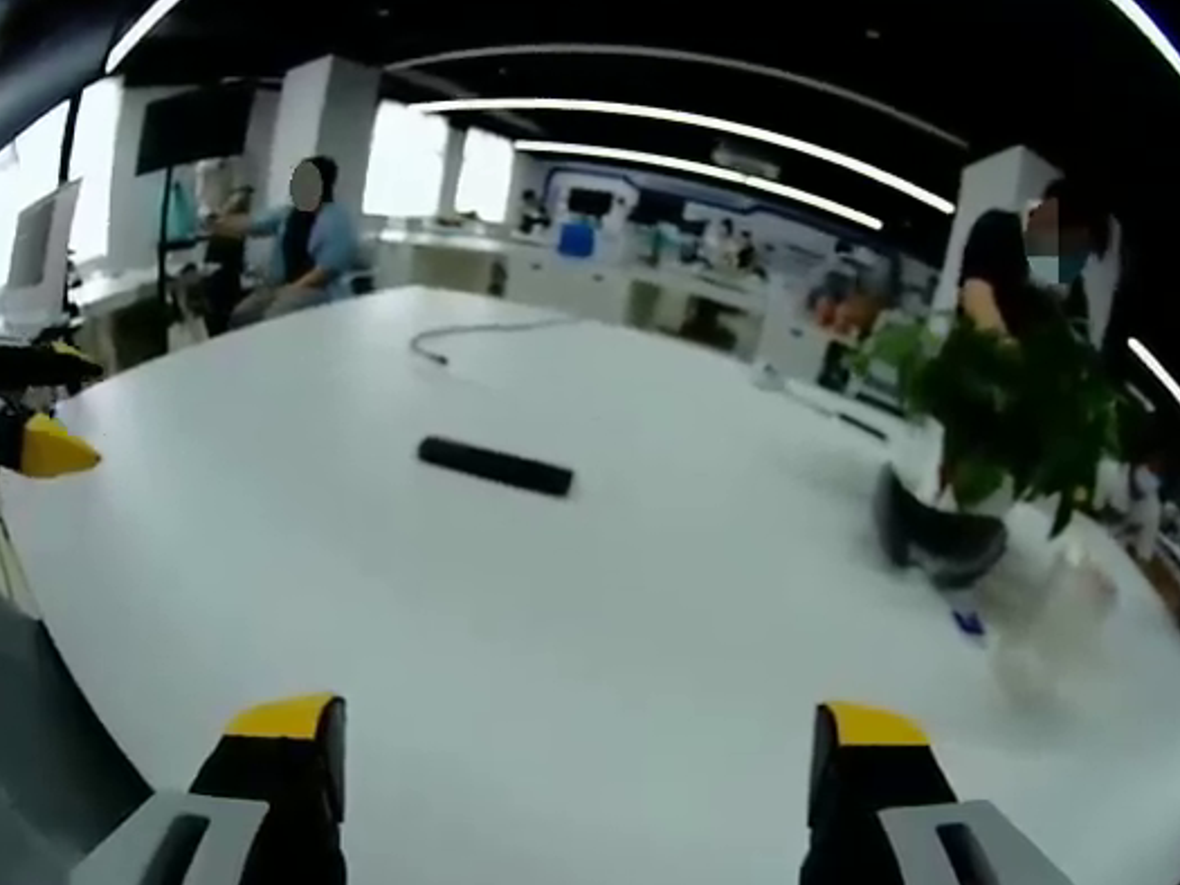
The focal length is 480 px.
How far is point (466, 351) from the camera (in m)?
0.755
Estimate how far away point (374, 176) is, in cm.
350.1
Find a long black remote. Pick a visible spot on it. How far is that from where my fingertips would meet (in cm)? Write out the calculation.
Where the fingertips would meet: at (612, 670), depth: about 12.8 cm
Long black remote: at (497, 468), depth: about 43.1 cm
Forward = object depth - fingertip depth = 43.1 - 12.8 = 30.3 cm
Right of the fingertips: about -8.0 cm
Down from the fingertips: about -6.3 cm
Total distance = sqrt(forward^2 + right^2 + down^2) = sqrt(30.3^2 + (-8.0)^2 + (-6.3)^2) = 32.0 cm
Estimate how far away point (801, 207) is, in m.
3.963
